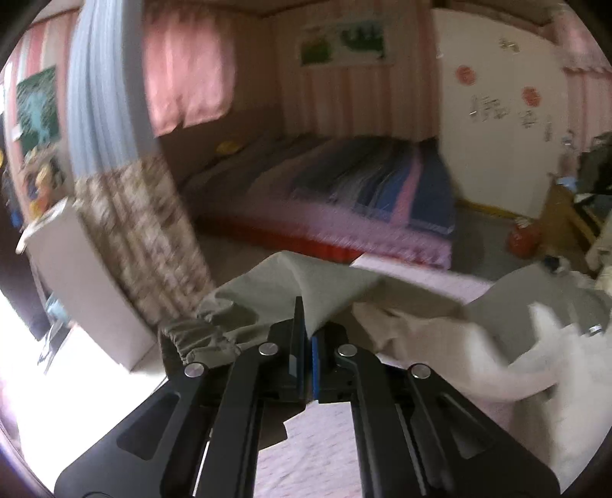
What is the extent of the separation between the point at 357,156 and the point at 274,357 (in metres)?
2.011

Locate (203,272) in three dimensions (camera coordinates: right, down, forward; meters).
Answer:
(-0.519, 0.134, 1.108)

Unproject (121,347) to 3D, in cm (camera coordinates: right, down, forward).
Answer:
(-101.3, 55.7, 91.2)

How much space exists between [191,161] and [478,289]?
2382 millimetres

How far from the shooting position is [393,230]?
117.5cm

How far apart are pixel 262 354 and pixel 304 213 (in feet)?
4.358

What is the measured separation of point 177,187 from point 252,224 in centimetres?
88.0

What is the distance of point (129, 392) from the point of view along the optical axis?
2.792ft

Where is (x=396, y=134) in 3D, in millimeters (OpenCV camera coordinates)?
(1134, -1391, 2591)

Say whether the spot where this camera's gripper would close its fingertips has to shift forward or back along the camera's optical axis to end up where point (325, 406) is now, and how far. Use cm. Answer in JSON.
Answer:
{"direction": "forward", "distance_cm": 11.8}

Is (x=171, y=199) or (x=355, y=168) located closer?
(x=171, y=199)

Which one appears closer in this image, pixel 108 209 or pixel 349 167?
pixel 108 209

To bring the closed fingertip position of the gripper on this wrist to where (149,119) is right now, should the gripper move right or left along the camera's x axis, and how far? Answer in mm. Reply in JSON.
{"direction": "left", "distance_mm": 622}

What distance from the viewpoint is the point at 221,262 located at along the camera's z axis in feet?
5.468

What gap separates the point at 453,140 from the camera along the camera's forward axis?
1.830m

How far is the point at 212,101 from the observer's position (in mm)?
2092

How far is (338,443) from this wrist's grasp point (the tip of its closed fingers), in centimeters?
21.3

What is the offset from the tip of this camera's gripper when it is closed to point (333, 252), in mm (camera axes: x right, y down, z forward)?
(167, 6, 1316)

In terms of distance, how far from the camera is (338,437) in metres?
0.211

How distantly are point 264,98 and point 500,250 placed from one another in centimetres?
323.0

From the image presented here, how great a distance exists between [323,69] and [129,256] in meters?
3.020

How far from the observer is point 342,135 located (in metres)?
2.894

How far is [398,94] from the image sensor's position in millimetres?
2280

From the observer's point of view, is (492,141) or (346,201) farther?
(492,141)

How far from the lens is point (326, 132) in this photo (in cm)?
300.0

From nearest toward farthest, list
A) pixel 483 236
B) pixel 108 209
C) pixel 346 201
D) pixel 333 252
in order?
pixel 108 209 < pixel 346 201 < pixel 333 252 < pixel 483 236

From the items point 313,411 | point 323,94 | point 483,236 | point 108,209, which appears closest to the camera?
point 313,411
